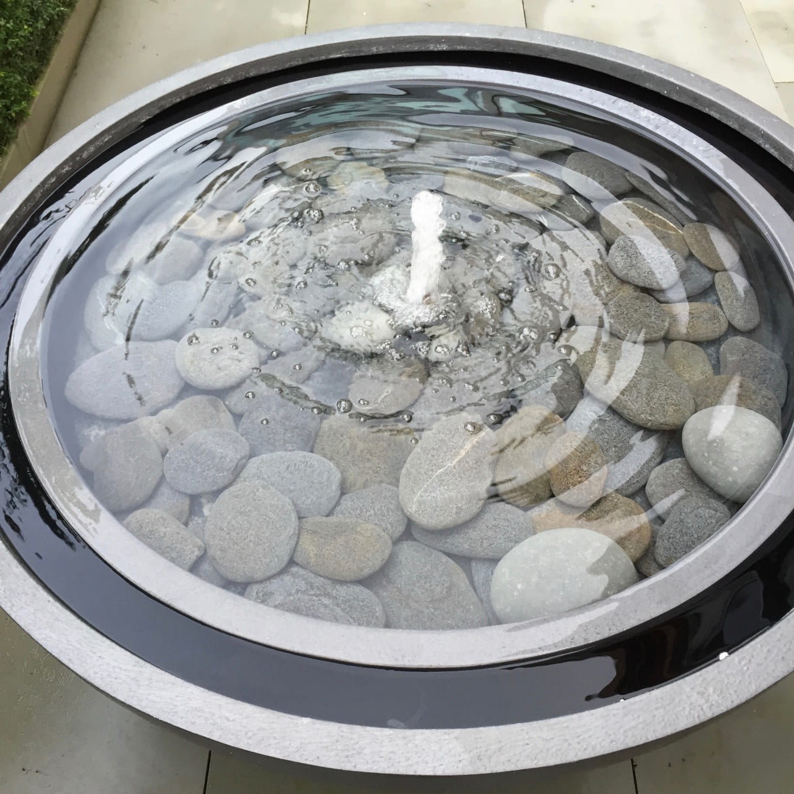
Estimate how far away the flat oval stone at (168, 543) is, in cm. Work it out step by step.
Edges: (133, 511), (197, 560)
True size ≈ 11.7 cm
Size in the image = √((197 - 133)² + (560 - 511)²) = 81 px
Focal length ≈ 730 px
Distance = focal length × true size / size in the image = 730 × 11.7 / 81 = 105.4 cm
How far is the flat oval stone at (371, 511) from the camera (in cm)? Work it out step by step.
Edges: (340, 498), (406, 526)
True size ≈ 10.9 cm
Size in the image = √((406 - 340)² + (526 - 498)²) = 72 px
Distance = focal length × true size / size in the image = 730 × 10.9 / 72 = 110.5 cm
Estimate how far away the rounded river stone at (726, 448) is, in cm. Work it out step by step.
Edges: (689, 418), (768, 474)
True size ≈ 14.7 cm
Size in the image = √((768 - 689)² + (474 - 418)²) = 97 px
Distance = focal length × true size / size in the image = 730 × 14.7 / 97 = 110.6 cm
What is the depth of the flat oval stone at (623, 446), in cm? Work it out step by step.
Edges: (566, 421), (658, 464)
True size ≈ 16.2 cm
Size in the image = √((658 - 566)² + (464 - 421)²) = 102 px
Distance = focal length × true size / size in the image = 730 × 16.2 / 102 = 115.9 cm
